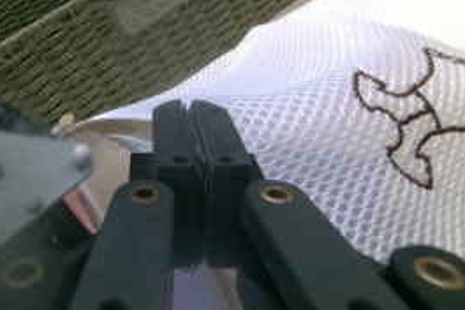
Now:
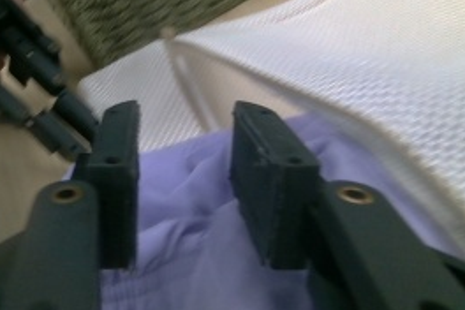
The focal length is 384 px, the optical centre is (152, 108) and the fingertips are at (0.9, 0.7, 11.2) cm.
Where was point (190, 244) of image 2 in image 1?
out of view
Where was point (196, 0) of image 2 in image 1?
[106, 108]
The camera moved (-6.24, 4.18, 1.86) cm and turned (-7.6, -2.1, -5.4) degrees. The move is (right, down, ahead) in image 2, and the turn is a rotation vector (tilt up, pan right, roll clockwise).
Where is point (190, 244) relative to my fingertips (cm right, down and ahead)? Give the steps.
Match in image 1: out of view, so can't triangulate
Estimated depth ≈ 15.7 cm
Right of the camera = (x - centre x) · depth / focal length = (190 - 152) · 15.7 / 384 = 1.6 cm
Down from the camera = (y - centre y) · depth / focal length = (244 - 108) · 15.7 / 384 = 5.6 cm
From the fingertips = (right, down, depth) - fingertips = (1.6, 5.6, 15.7) - (0.9, 0.7, 11.2) = (0.7, 4.9, 4.5) cm
Between the fingers? no
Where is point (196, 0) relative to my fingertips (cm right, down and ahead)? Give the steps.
Match in image 1: (106, 108)
Lens distortion: small
Corrected for the turn = (106, 108) rotated by (7.6, 2.1, 5.4) degrees = (122, 53)
Parallax in x = 122 - 196 = -74 px
Pixels from centre = 122 - 152 = -30 px
Depth = (focal length · move right - pixels from centre · move ahead) / parallax = (384 · (-6.24) - (-30) · 1.86) / (-74) = (-2396.16 - (-55.8)) / (-74) = -2340.36 / (-74) = 31.6 cm
Right of the camera = (x - centre x) · depth / focal length = (196 - 152) · 31.6 / 384 = 3.6 cm
Down from the camera = (y - centre y) · depth / focal length = (0 - 108) · 31.6 / 384 = -8.9 cm
From the fingertips = (right, down, depth) - fingertips = (3.6, -8.9, 31.6) - (0.9, 0.7, 11.2) = (2.7, -9.6, 20.4) cm
Between the fingers? no
